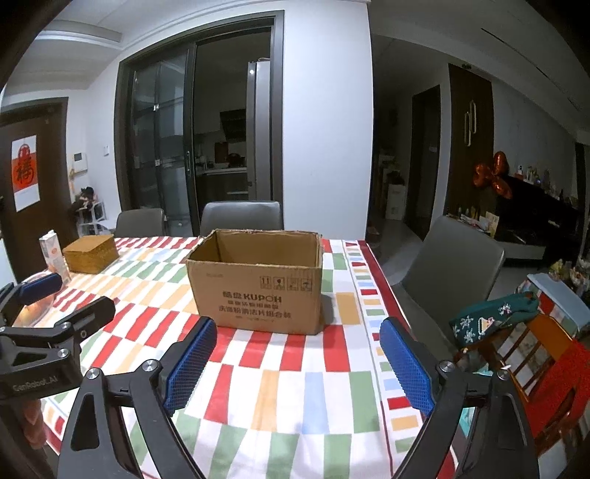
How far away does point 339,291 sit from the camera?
529 millimetres

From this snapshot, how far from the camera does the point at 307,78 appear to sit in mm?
1139

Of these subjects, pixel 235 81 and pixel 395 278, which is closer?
pixel 395 278

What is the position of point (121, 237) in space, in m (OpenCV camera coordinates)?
(-0.892, -0.086, 0.896)

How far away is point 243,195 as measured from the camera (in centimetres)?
347.1

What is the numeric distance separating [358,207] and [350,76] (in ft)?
3.035

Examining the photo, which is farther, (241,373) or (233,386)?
(241,373)

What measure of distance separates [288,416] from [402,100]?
13.676 ft

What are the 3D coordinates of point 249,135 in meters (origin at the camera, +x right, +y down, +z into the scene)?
(-0.378, -0.915, 1.557)

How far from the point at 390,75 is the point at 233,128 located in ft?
8.801

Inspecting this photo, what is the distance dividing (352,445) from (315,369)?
0.472 feet

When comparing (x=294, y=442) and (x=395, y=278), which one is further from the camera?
(x=395, y=278)

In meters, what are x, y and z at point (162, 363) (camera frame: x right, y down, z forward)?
(-0.056, 0.045, 0.073)

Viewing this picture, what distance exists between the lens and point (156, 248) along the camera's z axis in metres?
0.751

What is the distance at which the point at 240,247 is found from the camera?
48.7 centimetres

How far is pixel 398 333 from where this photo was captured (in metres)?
0.097

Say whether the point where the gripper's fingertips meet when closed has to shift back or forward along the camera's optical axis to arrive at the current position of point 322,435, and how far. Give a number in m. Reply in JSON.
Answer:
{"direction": "forward", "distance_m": 0.098}

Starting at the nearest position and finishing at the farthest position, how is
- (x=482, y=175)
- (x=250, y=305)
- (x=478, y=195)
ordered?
1. (x=250, y=305)
2. (x=482, y=175)
3. (x=478, y=195)

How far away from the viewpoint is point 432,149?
234.5 centimetres

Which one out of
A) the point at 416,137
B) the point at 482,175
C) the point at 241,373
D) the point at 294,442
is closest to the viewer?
the point at 294,442

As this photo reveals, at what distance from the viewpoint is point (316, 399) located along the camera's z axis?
0.280 meters

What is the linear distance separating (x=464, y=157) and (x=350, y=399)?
2.629 meters

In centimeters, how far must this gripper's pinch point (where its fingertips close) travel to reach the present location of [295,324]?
27.3

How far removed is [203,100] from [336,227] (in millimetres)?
3245

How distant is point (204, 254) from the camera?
42.3cm

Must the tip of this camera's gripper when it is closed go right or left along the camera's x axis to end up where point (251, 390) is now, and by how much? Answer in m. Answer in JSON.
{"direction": "left", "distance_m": 0.071}

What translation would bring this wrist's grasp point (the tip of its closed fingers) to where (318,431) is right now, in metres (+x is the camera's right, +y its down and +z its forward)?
(0.026, 0.198, 0.103)
